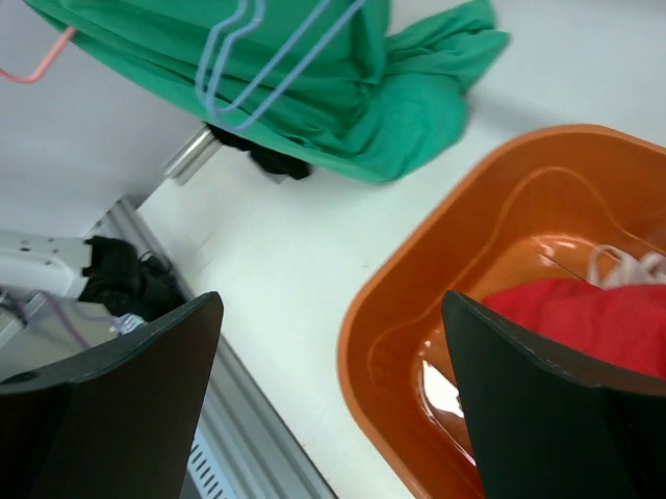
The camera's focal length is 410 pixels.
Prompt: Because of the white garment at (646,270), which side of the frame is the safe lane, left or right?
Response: left

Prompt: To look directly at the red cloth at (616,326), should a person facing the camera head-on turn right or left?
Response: left

